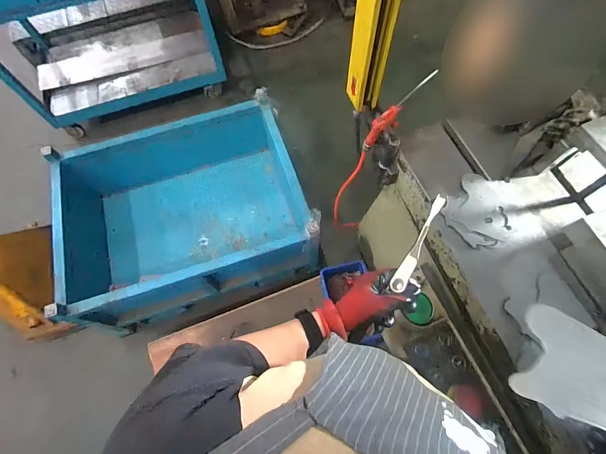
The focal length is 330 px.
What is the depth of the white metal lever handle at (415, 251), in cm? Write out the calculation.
Edge pixels: (442, 195), (394, 292)
Physical span ≈ 15.9 cm
Span in pixels = √((442 - 394)² + (292 - 195)²) = 108 px
Distance = focal length × physical span / span in pixels = 330 × 15.9 / 108 = 48.6 cm
